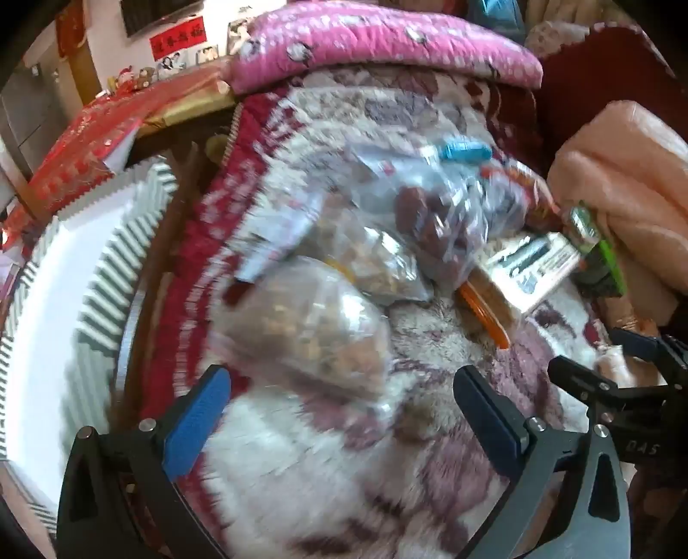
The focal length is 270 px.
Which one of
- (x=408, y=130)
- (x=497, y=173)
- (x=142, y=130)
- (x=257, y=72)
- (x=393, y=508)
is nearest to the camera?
(x=393, y=508)

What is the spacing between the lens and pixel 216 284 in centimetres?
16.9

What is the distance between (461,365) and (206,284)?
17.4 centimetres

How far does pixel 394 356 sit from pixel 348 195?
90mm

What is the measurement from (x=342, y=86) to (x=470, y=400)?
0.443 metres

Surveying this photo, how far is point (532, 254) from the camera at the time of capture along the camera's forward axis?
147 mm

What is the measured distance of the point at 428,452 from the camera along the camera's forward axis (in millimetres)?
107

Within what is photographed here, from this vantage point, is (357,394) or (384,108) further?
(384,108)

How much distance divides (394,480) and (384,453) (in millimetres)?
16

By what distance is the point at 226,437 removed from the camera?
116mm

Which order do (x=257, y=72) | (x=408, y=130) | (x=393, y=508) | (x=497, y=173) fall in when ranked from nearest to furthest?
(x=393, y=508) → (x=497, y=173) → (x=408, y=130) → (x=257, y=72)

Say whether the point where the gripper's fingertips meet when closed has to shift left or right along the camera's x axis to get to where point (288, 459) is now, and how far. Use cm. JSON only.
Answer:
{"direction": "left", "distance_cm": 2.7}

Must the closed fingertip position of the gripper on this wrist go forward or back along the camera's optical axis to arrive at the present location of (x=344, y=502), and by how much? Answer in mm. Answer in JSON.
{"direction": "back", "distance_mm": 33}

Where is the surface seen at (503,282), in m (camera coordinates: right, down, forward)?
(0.095, -0.004, 0.135)

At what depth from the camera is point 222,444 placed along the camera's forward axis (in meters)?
0.114

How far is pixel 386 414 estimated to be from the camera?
0.390ft

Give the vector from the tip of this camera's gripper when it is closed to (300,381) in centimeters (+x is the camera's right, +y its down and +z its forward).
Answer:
(-2.2, 1.3, 0.0)

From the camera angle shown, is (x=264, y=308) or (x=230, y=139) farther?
(x=230, y=139)

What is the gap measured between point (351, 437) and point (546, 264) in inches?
6.53

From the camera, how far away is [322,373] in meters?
0.111

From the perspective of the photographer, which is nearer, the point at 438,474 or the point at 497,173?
the point at 438,474

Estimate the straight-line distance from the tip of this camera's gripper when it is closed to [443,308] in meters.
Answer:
0.068

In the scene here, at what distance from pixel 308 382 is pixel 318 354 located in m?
0.029

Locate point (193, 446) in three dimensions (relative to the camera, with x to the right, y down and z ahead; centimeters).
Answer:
(-5.1, 5.3, 6.8)

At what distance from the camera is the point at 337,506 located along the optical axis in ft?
0.315

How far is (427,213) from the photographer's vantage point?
0.123 metres

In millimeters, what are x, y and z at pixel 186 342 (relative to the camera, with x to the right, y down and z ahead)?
(-104, 35, 152)
